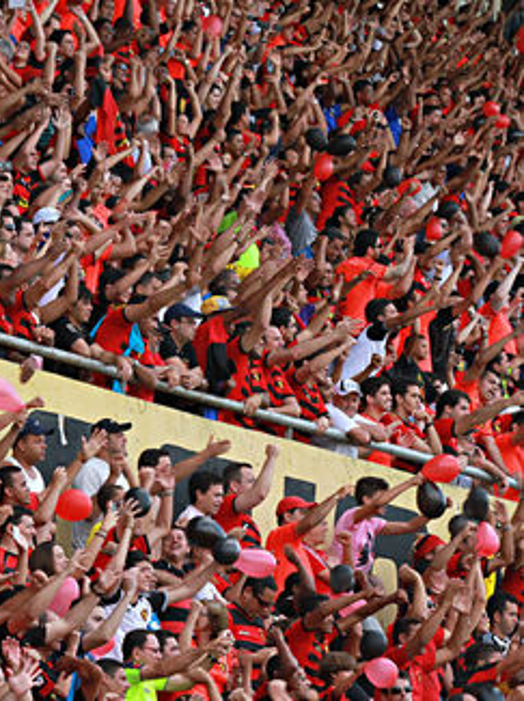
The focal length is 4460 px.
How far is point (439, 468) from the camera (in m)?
27.531
